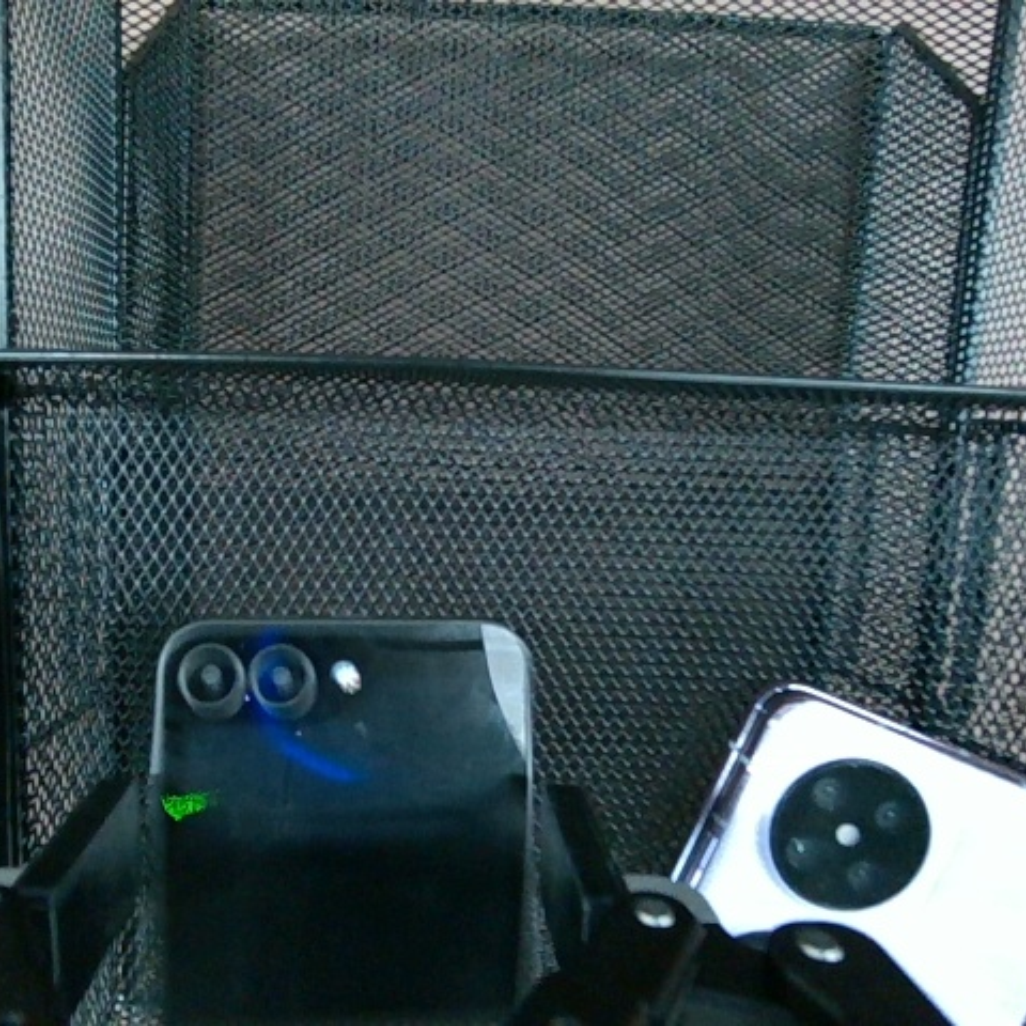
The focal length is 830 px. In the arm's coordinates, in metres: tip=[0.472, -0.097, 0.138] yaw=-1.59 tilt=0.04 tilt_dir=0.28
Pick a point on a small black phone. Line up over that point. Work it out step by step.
Small black phone: pixel (340, 770)
Spot straight below the gripper: (346, 817)
Offset right in the picture ≈ 0.000 m
Offset up in the picture ≈ 0.013 m
Picture right, in the arm's axes = (cos(yaw), sin(yaw)) = (cos(-1.59), sin(-1.59)) = (-0.019, -1.000)
Picture up, in the arm's axes = (-sin(yaw), cos(yaw)) = (1.000, -0.019)
Move = offset right × picture right + offset up × picture up = 0.000 × (-0.019, -1.000) + 0.013 × (1.000, -0.019) = (0.013, 0.000) m
Target = tip + move = (0.472, -0.097) + (0.013, 0.000) = (0.485, -0.097) m
Distance to move = √(0.013² + 0.000²) = 0.013 m
Lined up before moving (within 0.02 m)? 0.013 < 0.02, so yes
